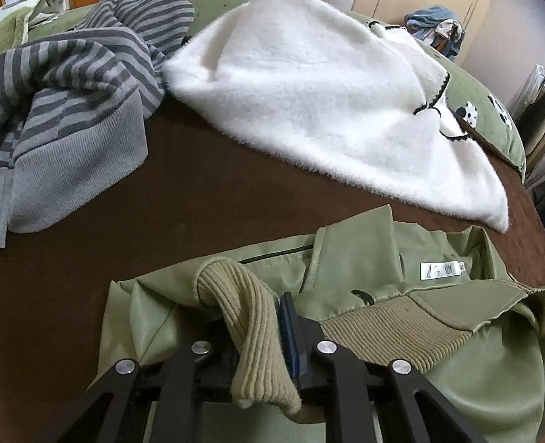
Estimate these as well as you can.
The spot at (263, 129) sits 24.2 centimeters from the camera.
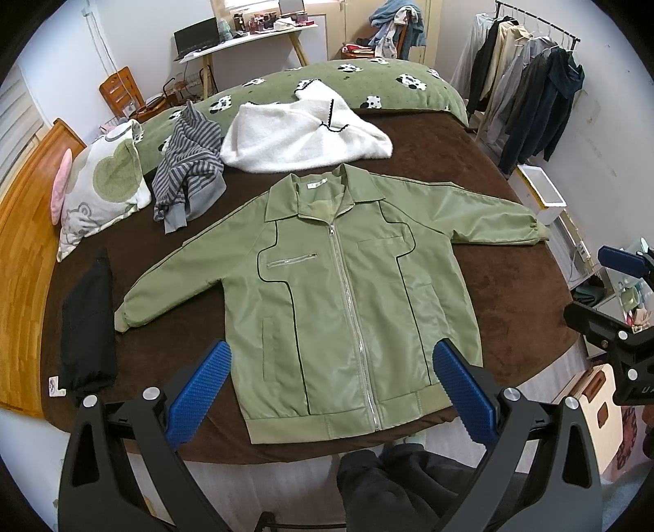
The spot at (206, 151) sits 67.2 centimeters from the camera.
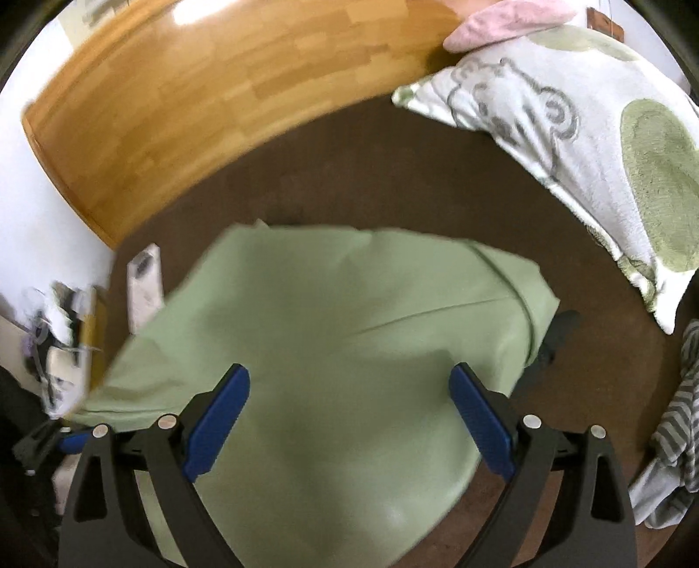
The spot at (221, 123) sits 40.9 centimeters from the camera.
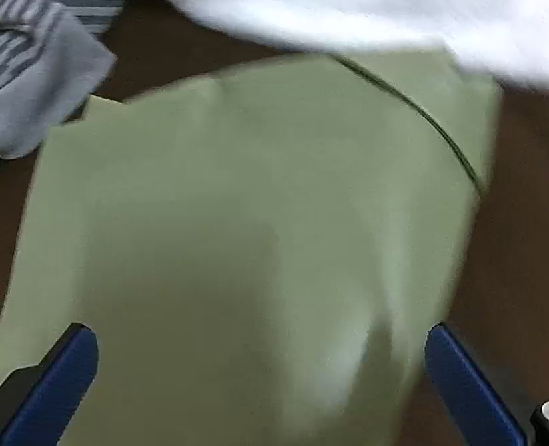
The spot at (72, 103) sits 33.8 centimeters from the camera.
